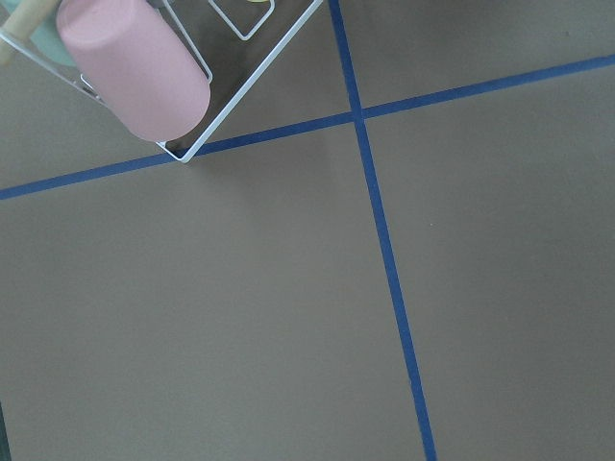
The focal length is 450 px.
A string stretched from the surface at (86,151) to the surface at (408,75) would measure 34cm.
The estimated distance from the surface at (479,196) to the surface at (304,279) is 19cm.
In this image, the depth of the surface at (36,284) is roughly 46cm.
